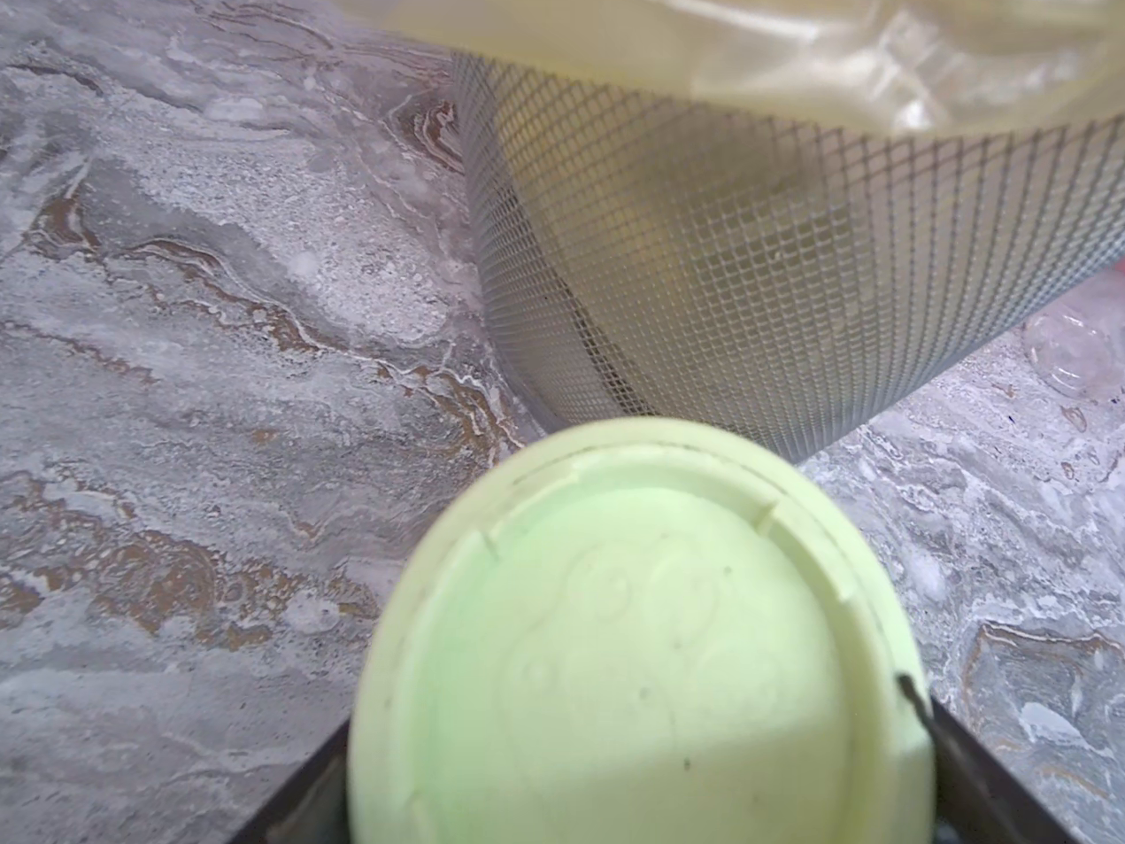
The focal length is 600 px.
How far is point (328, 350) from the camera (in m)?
0.245
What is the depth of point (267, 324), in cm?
24.4
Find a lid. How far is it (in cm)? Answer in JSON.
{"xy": [632, 689], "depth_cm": 7.7}
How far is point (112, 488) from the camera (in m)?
0.206
